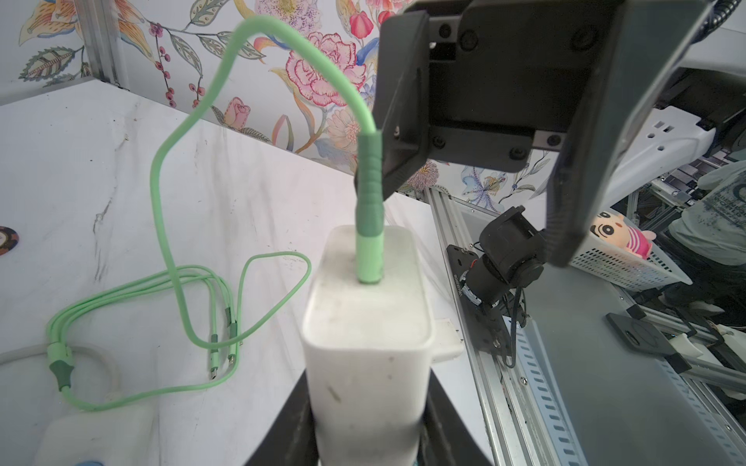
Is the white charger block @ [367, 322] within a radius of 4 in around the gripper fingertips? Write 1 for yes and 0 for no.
1
